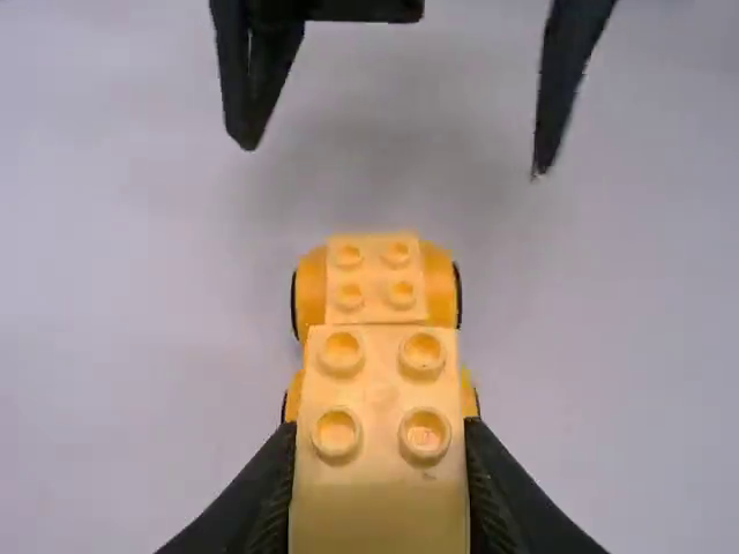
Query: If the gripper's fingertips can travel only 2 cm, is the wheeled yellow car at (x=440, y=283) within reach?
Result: nope
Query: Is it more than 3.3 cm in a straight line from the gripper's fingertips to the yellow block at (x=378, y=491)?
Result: nope
